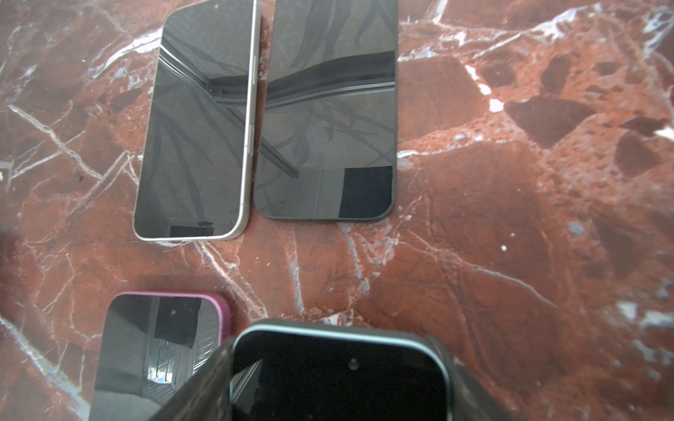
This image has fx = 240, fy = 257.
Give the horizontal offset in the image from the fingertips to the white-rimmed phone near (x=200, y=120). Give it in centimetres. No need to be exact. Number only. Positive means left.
7
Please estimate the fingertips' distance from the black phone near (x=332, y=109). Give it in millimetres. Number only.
104
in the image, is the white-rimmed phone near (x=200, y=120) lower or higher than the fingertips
higher
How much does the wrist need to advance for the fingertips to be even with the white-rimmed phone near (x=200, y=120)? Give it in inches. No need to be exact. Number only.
3
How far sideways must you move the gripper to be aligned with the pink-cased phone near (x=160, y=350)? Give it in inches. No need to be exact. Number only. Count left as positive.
3
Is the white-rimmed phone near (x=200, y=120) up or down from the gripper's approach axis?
up
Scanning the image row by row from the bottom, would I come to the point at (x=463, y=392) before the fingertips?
yes
